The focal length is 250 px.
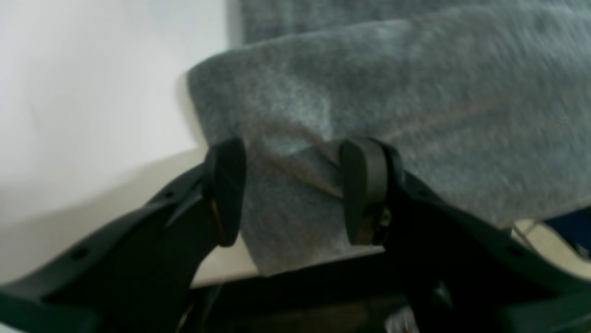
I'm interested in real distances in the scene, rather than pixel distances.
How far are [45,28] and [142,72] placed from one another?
0.058 m

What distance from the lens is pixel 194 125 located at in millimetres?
133

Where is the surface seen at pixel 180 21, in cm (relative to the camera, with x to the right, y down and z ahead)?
(-5.9, -7.3, 12.3)

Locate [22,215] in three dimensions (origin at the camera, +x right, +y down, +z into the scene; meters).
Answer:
(-0.174, 0.029, 0.153)

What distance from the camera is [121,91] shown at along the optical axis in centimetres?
13.3

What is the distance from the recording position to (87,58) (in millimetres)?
130

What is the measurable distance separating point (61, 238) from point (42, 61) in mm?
104

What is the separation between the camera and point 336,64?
110 millimetres

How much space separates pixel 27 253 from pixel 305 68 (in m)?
0.211

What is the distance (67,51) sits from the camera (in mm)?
131

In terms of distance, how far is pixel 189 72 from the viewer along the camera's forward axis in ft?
0.407

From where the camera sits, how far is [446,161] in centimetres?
11.6

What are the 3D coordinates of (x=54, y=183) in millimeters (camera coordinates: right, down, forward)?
(-147, 9, 147)

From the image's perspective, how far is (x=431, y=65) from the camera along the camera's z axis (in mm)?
109

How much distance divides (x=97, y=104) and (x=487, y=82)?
7.61 inches

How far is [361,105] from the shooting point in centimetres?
11.1

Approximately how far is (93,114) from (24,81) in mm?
44

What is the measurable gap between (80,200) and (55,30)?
93mm
